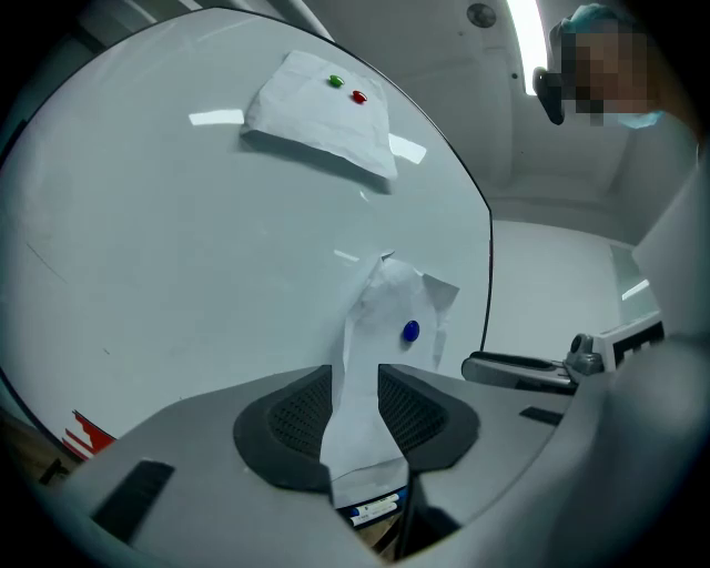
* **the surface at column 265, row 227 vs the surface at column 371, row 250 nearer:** The surface at column 265, row 227
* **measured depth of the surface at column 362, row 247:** 190 millimetres
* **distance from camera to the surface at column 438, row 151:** 338 millimetres
